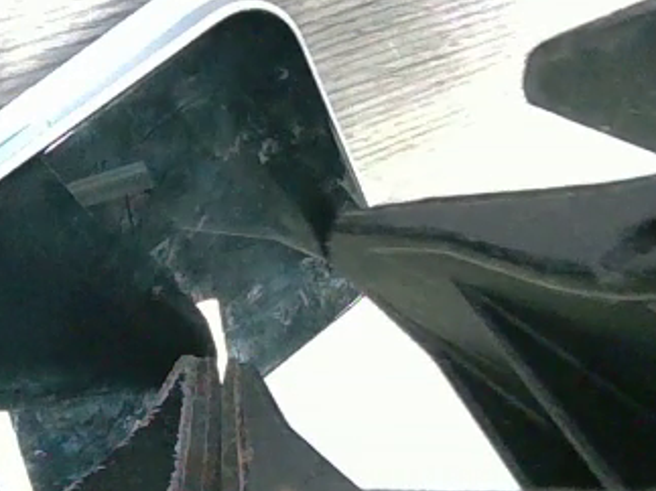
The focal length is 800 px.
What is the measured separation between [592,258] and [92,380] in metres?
0.088

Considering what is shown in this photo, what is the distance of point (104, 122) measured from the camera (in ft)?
0.397

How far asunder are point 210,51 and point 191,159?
18mm

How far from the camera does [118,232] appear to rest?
0.425ft

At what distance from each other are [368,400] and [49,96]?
0.118 m

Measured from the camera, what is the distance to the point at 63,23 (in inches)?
5.04

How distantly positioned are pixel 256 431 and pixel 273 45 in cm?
6.3

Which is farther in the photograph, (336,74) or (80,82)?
(336,74)

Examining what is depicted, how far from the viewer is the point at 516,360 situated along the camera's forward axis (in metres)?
0.119

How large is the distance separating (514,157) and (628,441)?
0.111 meters

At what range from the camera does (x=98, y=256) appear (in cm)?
12.9

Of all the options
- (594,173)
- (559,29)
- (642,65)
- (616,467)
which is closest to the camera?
(616,467)

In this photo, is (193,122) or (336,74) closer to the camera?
(193,122)

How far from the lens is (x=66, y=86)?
126mm

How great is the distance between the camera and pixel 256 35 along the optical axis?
12.9 centimetres

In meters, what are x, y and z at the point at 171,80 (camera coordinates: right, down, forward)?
(-0.025, -0.026, 0.125)

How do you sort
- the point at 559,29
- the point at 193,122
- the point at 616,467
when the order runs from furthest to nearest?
1. the point at 559,29
2. the point at 193,122
3. the point at 616,467

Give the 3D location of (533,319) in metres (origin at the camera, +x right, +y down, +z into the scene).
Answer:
(0.029, 0.011, 0.117)

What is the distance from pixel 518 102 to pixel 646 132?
40 millimetres

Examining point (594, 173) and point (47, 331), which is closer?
point (47, 331)

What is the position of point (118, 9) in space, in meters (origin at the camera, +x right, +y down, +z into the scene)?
(-0.035, -0.040, 0.133)

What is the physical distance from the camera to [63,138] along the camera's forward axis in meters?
0.118

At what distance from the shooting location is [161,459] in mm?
92
